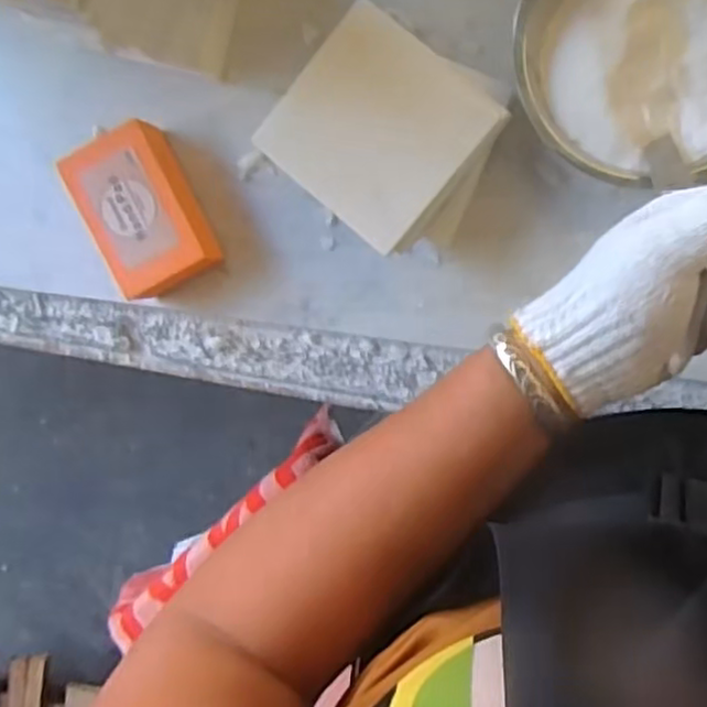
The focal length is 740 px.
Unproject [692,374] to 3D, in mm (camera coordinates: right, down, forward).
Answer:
(212, 14, 429)

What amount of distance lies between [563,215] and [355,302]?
141 mm

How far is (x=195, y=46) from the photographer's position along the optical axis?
45.7cm

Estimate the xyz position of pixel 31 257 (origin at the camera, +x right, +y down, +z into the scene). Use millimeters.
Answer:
(-204, -63, 531)

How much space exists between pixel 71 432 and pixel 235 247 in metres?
1.127

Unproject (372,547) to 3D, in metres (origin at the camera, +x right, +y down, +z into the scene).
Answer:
(0.011, 0.082, 0.317)

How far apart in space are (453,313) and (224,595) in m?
0.224

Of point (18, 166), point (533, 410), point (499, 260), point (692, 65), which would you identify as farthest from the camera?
point (18, 166)

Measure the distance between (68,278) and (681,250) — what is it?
15.85 inches

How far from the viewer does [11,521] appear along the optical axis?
1.513 m

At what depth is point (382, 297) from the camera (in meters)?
0.464

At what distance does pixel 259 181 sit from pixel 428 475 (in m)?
0.247

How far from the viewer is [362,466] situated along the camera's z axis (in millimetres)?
326

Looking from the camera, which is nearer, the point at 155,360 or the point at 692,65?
the point at 692,65

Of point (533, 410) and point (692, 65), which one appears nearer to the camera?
point (533, 410)

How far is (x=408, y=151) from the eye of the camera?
0.406 metres

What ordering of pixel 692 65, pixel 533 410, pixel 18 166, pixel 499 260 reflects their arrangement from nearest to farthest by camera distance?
pixel 533 410 < pixel 692 65 < pixel 499 260 < pixel 18 166

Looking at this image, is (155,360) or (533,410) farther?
(155,360)

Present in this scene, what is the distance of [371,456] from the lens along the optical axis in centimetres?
32.6

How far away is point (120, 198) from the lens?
0.473 metres

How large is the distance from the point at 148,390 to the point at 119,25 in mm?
1127

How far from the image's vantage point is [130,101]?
0.497m

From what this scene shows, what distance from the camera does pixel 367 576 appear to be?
318 millimetres
